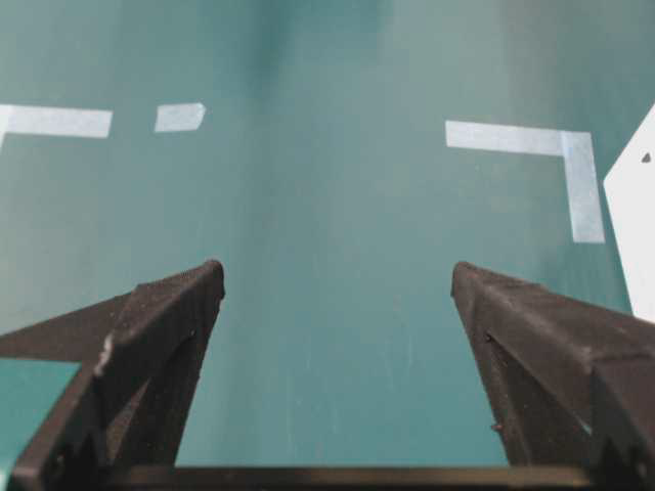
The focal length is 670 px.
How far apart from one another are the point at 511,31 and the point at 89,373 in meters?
0.399

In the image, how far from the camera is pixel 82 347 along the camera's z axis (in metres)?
0.095

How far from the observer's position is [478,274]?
5.47 inches

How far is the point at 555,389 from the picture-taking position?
0.334ft

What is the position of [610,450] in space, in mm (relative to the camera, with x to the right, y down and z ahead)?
(37, 25, 86)

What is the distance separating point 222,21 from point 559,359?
0.363 metres

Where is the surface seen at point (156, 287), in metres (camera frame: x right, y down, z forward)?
(-0.032, 0.006, 0.128)

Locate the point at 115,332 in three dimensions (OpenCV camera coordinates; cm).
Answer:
(-3.2, 1.2, 10.1)

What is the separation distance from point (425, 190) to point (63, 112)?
20.9 centimetres

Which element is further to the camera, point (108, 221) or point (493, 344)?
point (108, 221)

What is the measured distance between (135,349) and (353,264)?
253mm

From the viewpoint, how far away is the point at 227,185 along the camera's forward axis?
364mm

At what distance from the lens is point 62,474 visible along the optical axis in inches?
3.16

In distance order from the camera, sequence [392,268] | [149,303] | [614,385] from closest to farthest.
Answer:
[614,385] → [149,303] → [392,268]

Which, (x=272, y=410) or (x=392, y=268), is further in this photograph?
(x=392, y=268)

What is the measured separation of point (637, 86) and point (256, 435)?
0.310 meters

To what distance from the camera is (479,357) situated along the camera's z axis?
0.455 feet

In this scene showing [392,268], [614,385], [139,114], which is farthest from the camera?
[139,114]

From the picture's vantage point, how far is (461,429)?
1.047 ft

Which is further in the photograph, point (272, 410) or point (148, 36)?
point (148, 36)

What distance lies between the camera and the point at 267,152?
0.374m

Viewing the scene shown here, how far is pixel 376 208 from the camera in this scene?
0.364m

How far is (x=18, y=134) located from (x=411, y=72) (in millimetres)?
230
